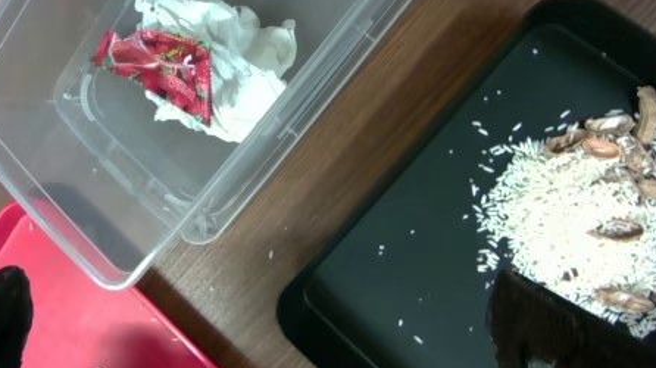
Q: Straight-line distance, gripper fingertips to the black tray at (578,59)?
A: 11.1 inches
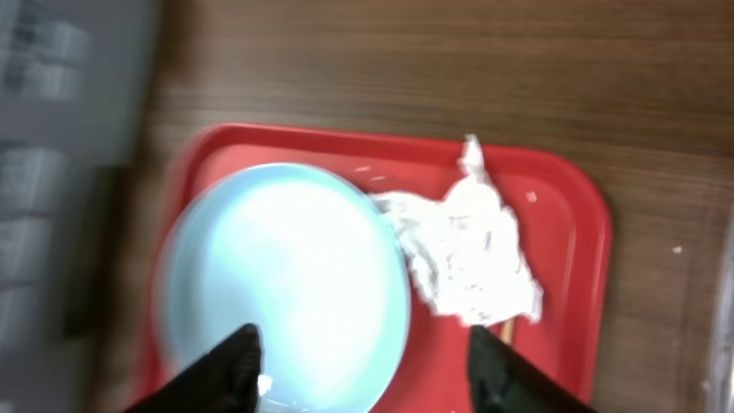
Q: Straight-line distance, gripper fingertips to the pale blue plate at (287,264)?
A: 7.3 inches
